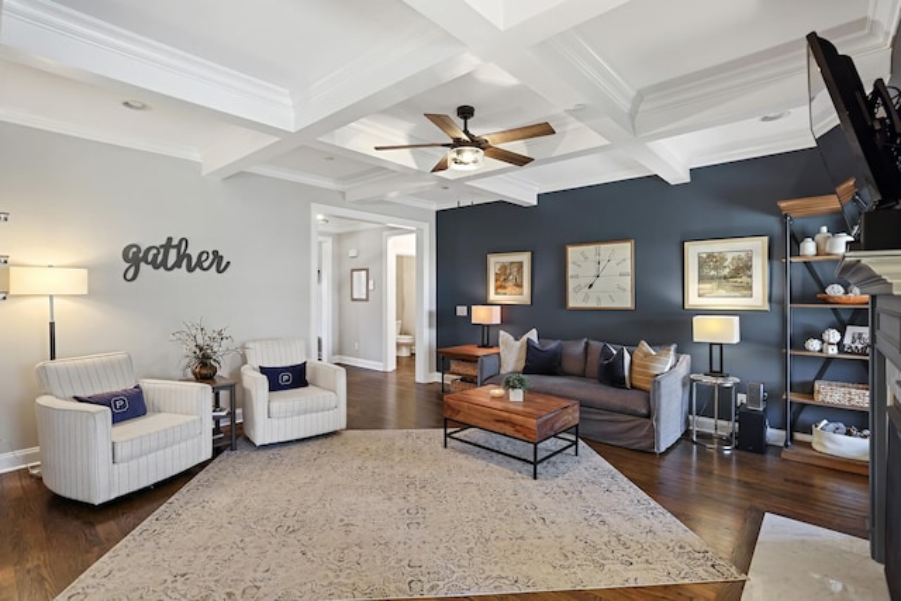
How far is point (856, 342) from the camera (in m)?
3.69
